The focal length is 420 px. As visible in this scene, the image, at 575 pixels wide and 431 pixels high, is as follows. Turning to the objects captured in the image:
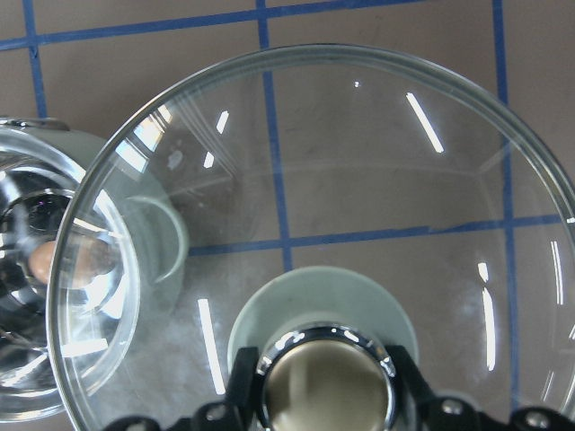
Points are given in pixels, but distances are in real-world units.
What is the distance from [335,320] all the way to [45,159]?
0.901 feet

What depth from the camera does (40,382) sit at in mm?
364

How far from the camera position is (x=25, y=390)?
14.07 inches

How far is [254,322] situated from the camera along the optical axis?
160 mm

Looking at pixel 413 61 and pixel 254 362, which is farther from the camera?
pixel 413 61

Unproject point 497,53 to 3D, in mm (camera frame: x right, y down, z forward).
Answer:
(208, -162, 421)

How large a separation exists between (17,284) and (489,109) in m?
0.45

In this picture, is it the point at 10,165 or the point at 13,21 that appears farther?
the point at 13,21

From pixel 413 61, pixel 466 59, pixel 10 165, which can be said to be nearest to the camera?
pixel 413 61

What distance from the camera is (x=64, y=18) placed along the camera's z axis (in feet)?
1.41

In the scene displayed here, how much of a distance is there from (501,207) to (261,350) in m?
0.36

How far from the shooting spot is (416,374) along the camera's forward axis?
12.7 centimetres

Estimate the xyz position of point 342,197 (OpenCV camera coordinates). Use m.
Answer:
(0.049, -0.015, 0.408)

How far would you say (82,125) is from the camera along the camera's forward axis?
441 mm

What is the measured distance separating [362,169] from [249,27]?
0.19m

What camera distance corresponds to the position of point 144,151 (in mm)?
217

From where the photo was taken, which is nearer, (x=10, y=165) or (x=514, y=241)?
(x=10, y=165)

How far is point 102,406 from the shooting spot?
0.22 m

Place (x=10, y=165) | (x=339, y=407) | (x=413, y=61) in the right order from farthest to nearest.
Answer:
(x=10, y=165) > (x=413, y=61) > (x=339, y=407)

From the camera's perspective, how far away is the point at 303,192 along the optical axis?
407 mm

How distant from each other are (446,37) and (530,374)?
1.138 feet

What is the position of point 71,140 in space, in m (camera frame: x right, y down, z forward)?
(-0.179, -0.058, 0.334)
